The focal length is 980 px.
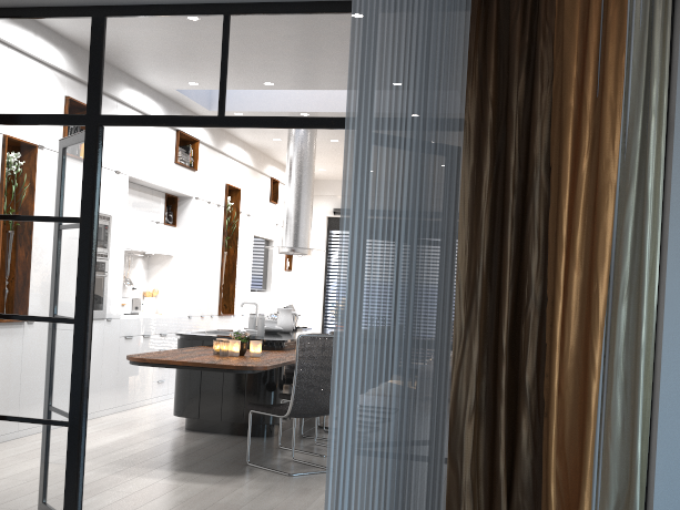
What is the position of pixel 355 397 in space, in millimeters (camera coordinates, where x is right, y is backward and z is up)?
(68, -4368, -634)

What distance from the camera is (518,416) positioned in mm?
4139

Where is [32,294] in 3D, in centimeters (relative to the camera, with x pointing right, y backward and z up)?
(-158, -495, -20)

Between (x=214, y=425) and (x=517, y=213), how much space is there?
520 cm

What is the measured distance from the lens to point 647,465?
172 inches

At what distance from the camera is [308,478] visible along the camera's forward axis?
22.7ft

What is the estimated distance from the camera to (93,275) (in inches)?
192

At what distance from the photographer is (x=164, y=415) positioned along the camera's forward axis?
9.78 metres

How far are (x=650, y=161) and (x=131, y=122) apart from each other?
8.02 ft

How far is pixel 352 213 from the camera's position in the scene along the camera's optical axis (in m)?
4.40

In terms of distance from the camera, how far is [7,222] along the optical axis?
16.4ft

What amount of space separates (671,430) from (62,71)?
3.35 m

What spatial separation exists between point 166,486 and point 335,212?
450 inches

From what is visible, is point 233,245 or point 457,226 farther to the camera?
point 233,245

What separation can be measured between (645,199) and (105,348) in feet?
21.2

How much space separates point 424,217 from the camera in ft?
14.3

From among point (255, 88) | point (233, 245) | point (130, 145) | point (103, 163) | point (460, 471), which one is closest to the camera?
point (460, 471)

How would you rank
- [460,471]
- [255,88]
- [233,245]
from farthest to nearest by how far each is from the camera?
[233,245] → [255,88] → [460,471]

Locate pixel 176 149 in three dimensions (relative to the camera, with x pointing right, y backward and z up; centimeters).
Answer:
(-185, -1106, 120)

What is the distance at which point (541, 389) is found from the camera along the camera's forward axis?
164 inches

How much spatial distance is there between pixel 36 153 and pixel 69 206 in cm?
34

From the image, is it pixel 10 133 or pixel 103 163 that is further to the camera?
pixel 103 163

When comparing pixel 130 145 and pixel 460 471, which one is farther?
pixel 130 145
